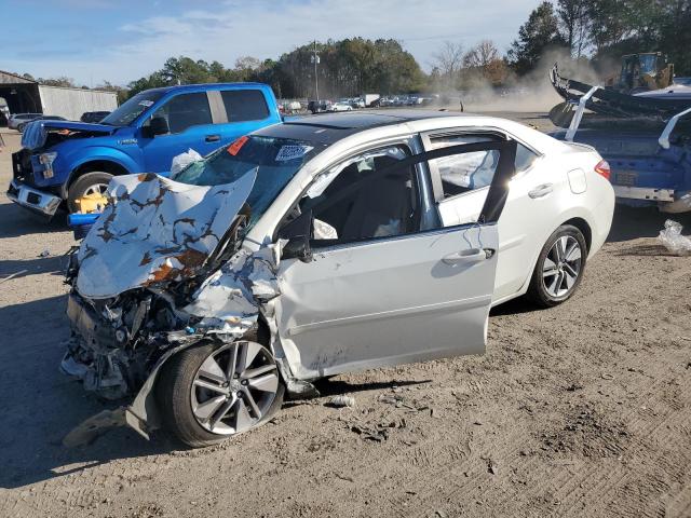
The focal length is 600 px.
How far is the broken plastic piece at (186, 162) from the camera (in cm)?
529.7
